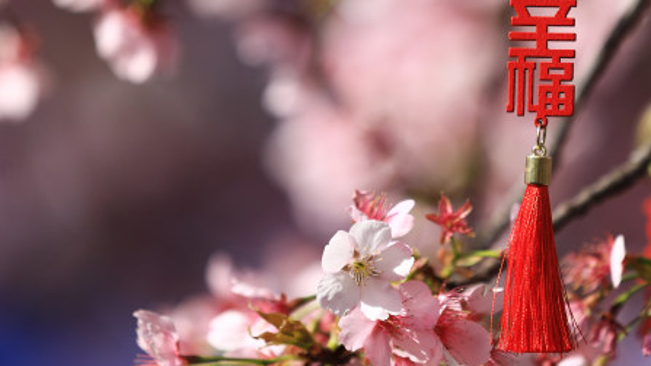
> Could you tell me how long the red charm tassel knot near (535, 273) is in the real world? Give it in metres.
0.069 metres
